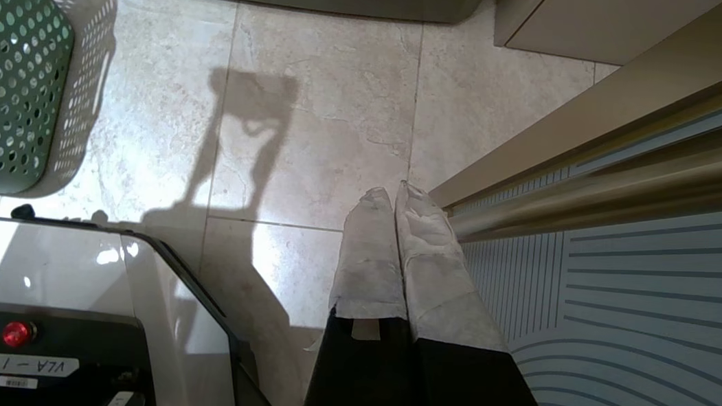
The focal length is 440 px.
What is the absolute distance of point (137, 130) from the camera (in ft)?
2.452

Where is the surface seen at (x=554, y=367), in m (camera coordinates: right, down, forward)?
(0.146, 0.124, 0.330)

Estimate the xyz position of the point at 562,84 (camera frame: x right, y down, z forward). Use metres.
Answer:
(0.370, -0.219, 0.824)

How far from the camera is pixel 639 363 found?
24.7 centimetres

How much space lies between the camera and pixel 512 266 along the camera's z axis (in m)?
0.424

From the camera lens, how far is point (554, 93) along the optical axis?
2.691 ft

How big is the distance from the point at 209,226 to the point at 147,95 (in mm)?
249

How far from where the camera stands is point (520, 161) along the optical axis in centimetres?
40.9

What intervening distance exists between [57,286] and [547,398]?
49.9 centimetres

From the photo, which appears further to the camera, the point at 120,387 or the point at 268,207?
the point at 268,207

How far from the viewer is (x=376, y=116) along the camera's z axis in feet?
2.585

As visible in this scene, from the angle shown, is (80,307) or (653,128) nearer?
(653,128)

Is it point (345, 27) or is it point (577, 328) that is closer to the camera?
point (577, 328)

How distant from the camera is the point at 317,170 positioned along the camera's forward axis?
768 millimetres

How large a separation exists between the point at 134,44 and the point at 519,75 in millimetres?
685

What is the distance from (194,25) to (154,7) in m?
0.075

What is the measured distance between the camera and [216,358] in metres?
0.488
